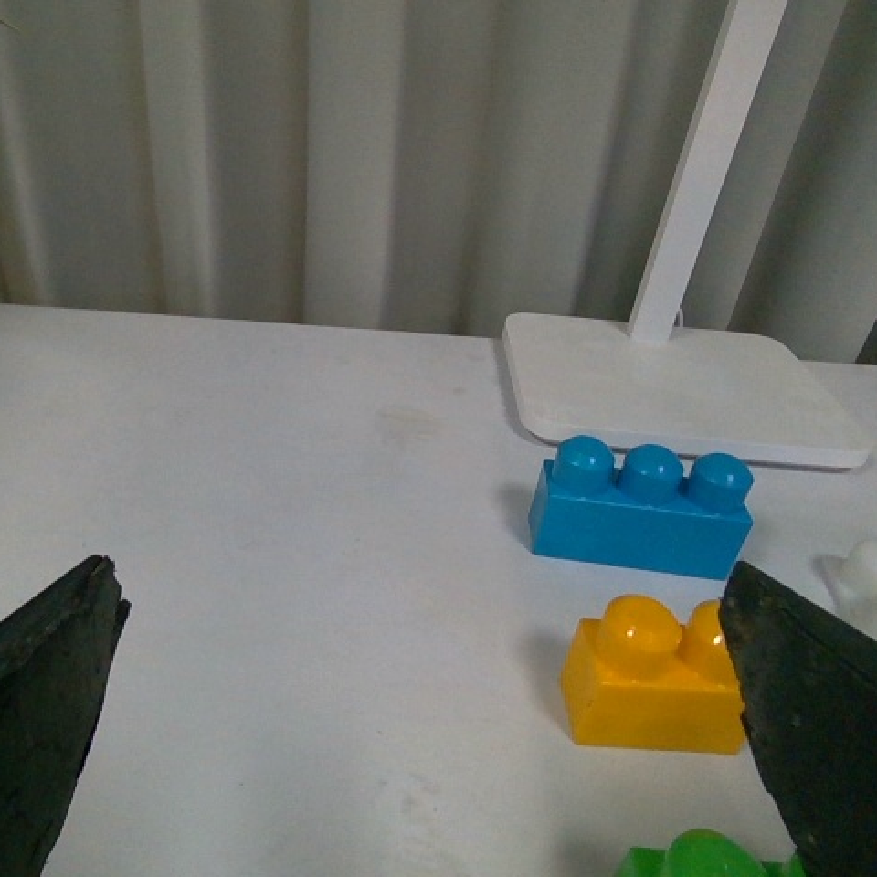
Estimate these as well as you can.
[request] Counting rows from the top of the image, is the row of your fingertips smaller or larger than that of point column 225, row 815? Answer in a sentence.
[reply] The row number is smaller for the fingertips.
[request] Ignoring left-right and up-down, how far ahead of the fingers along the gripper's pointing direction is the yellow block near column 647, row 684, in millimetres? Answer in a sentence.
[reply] The approach-axis offset between the TCP and the yellow block near column 647, row 684 is 100 millimetres.
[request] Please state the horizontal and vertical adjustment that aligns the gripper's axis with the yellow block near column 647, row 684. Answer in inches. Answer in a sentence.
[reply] The alignment correction needed for the yellow block near column 647, row 684 in the gripper's own frame is 3.8 inches to the right and 5.2 inches down.
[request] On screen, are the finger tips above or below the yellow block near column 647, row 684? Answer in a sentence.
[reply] In the photo, the finger tips are above the yellow block near column 647, row 684.
